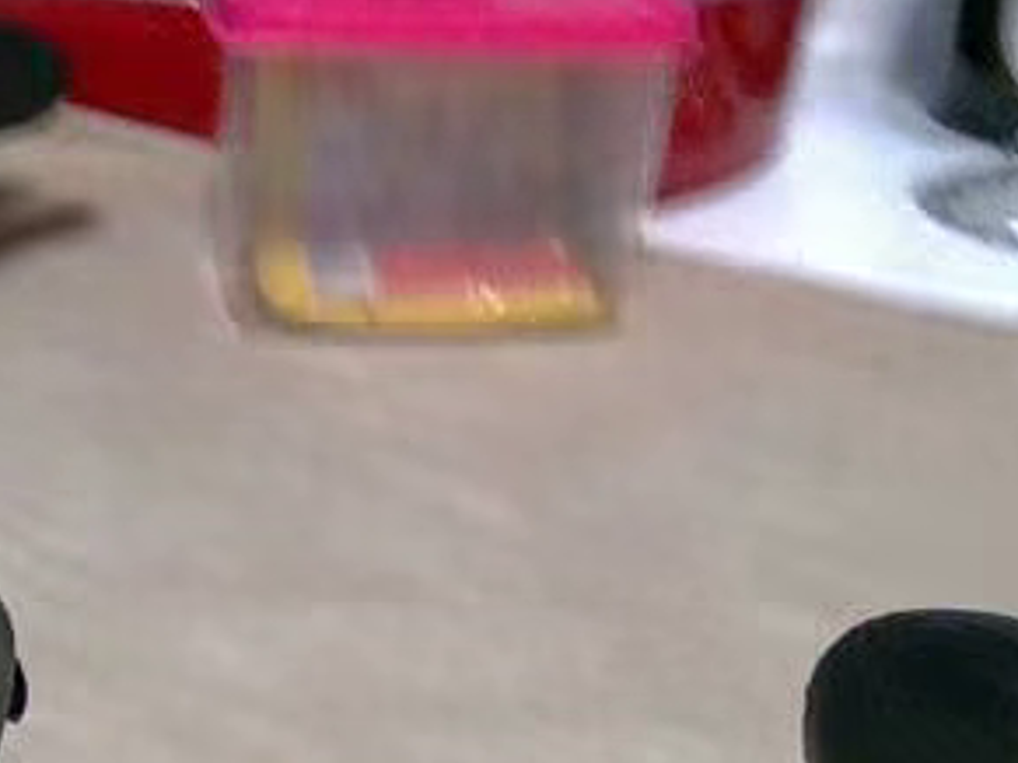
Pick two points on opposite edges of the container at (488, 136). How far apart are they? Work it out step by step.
Real size ≈ 9.2 cm
Edge pixels: (223, 132), (660, 139)
Size in pixels = √((660 − 223)² + (139 − 132)²) = 437 px
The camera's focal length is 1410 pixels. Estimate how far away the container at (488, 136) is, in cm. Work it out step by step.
Depth = focal length × real size / size in pixels = 1410 × 9.2 / 437 = 29.7 cm
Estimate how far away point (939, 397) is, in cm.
28.2
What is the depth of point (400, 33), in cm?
26.2
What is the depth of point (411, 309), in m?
0.29
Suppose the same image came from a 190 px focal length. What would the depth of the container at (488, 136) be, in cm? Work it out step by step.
Depth = focal length × real size / size in pixels = 190 × 9.2 / 437 = 4.0 cm
